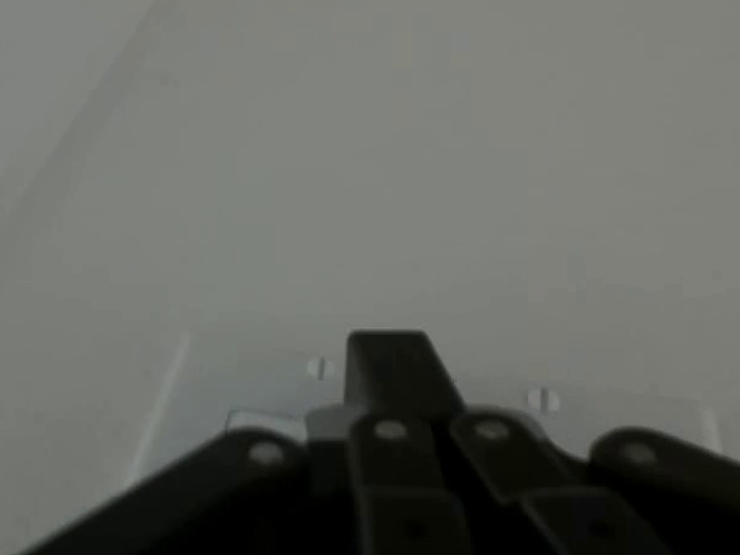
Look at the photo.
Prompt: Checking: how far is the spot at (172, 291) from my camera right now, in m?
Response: 0.220 m

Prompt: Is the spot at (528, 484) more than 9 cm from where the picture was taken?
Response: Yes

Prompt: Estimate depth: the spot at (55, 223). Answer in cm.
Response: 23.7 cm

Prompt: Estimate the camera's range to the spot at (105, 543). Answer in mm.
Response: 97 mm

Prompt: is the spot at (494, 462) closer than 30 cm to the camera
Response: Yes

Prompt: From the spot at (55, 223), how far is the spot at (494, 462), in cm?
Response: 15.9 cm

